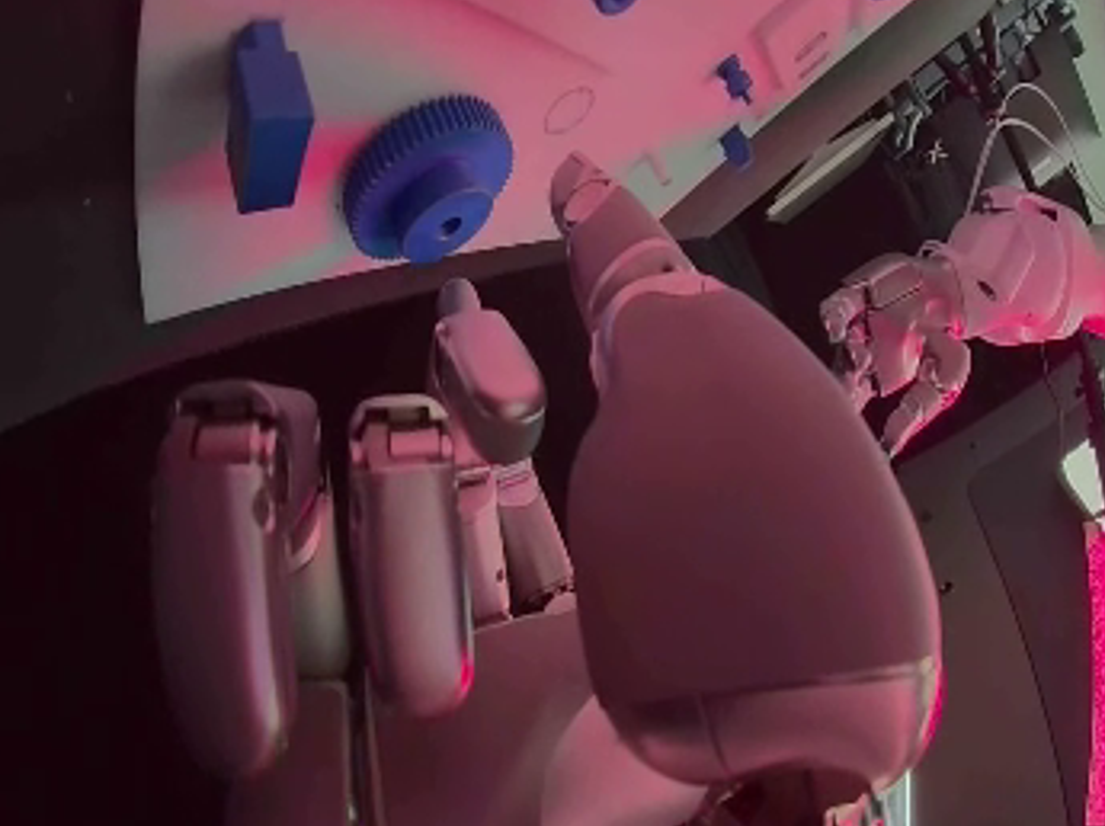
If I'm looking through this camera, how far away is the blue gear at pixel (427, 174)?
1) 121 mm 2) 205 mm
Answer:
1
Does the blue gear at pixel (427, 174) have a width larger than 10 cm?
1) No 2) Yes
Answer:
1
